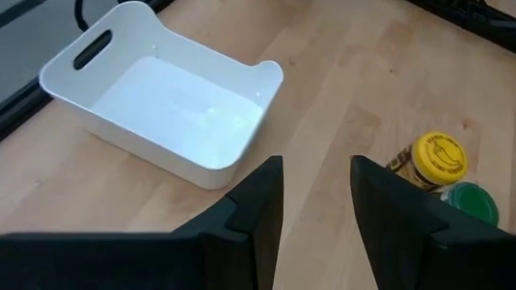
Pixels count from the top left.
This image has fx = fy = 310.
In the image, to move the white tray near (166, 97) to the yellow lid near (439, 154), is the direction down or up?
Down.
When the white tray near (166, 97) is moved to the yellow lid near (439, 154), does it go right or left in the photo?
Right.
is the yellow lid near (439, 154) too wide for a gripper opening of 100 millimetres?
No.
